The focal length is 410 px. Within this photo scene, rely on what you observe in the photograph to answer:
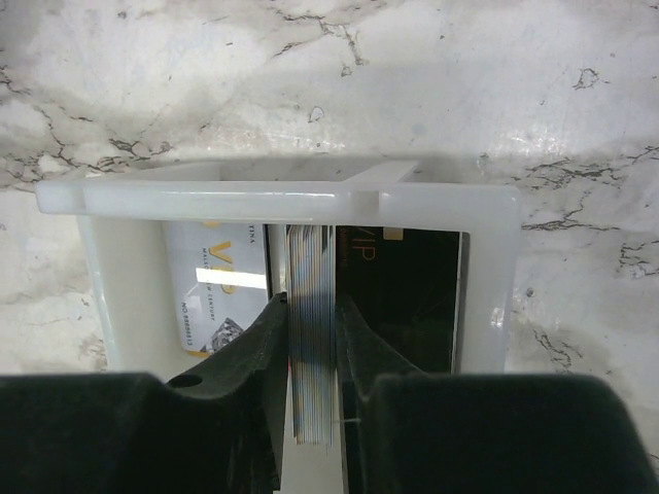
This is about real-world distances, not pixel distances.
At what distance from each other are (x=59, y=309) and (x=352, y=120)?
217 mm

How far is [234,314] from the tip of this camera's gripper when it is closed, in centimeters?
7.6

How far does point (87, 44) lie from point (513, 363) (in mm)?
252

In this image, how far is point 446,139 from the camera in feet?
0.53

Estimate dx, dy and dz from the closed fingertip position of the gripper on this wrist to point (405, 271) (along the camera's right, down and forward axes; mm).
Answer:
(35, -11, 14)

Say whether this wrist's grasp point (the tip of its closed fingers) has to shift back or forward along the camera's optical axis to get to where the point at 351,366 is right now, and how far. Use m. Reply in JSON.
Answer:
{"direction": "back", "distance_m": 0.067}

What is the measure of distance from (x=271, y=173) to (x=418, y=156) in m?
0.07

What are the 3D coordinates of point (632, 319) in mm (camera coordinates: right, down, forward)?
(122, 28, 163)

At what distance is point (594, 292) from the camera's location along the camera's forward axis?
6.45 inches

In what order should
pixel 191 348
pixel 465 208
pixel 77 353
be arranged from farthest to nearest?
pixel 77 353 → pixel 191 348 → pixel 465 208

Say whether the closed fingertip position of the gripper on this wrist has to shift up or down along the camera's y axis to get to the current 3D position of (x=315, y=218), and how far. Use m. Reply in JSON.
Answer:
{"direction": "up", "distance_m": 0.028}

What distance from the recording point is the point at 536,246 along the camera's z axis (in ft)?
0.54

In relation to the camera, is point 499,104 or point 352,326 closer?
point 352,326

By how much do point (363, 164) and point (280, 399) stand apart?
10.7 centimetres

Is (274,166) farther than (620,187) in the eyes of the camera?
Yes

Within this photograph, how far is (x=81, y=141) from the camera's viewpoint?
0.21 metres

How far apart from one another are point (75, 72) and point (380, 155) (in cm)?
15.9

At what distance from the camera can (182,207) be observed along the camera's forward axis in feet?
0.39

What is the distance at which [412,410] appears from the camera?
3.2cm

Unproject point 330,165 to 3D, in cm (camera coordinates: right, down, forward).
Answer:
(-0.1, -3.7, 17.8)

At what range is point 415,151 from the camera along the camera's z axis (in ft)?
0.55

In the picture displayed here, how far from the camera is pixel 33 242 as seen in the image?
240 mm

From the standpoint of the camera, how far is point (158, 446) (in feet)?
0.14

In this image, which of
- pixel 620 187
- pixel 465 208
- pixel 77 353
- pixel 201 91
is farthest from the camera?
pixel 77 353

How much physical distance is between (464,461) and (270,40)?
0.18m

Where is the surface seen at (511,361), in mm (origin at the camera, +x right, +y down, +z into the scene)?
(80, 50, 181)

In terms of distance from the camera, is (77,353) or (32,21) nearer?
(32,21)
